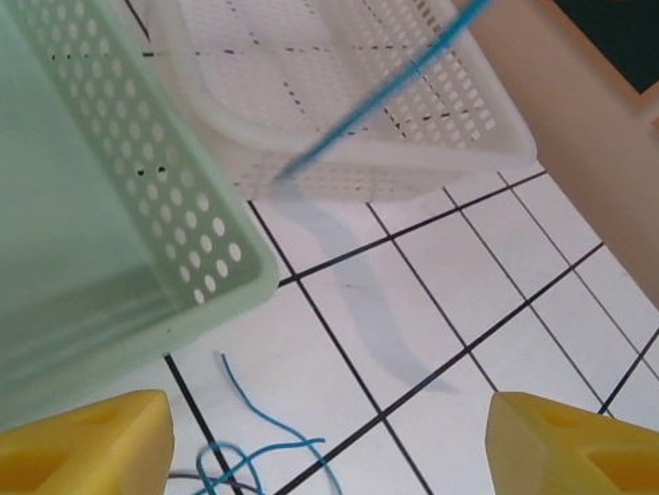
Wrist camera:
**Question:** What's the z-distance of point (155, 228) from the camera? Answer in a sentence.
**Answer:** The estimated depth of point (155, 228) from the camera is 0.286 m.

**Question:** whats closer to the camera point (330, 248) or point (489, 270)
Answer in a sentence.
**Answer:** In this photo, of point (330, 248) and point (489, 270), the one closer to the camera is point (330, 248).

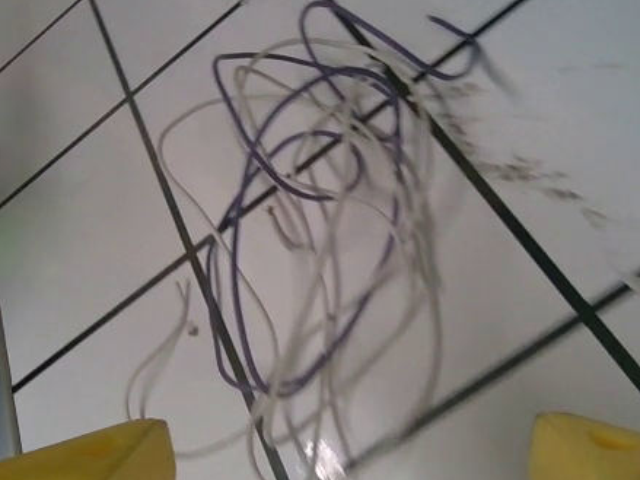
**Question:** What's the z-distance of point (92, 291) from the camera? Answer in a sentence.
**Answer:** The estimated depth of point (92, 291) from the camera is 0.240 m.

**Question:** whats closer to the camera point (130, 464) or point (349, 26)
Answer in a sentence.
**Answer:** In this photo, of point (130, 464) and point (349, 26), the one closer to the camera is point (130, 464).

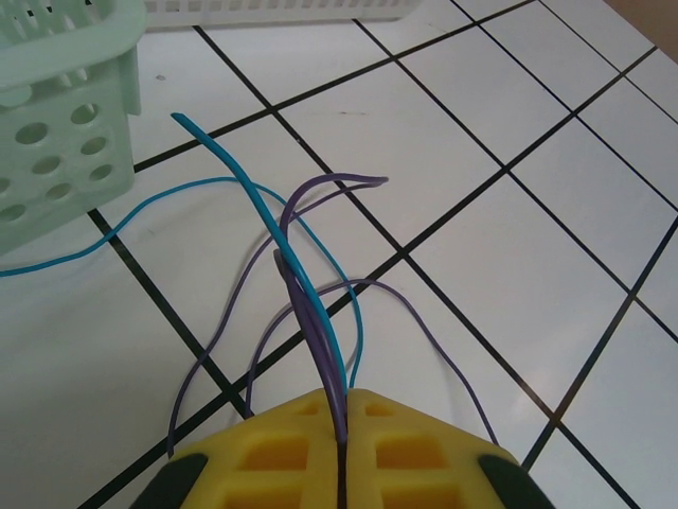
**Question:** What's the z-distance of point (216, 37) from the camera? Answer in a sentence.
**Answer:** The estimated depth of point (216, 37) from the camera is 0.227 m.

**Question:** whats closer to the camera point (611, 91) or point (638, 365)
Answer in a sentence.
**Answer:** In this photo, of point (611, 91) and point (638, 365), the one closer to the camera is point (638, 365).

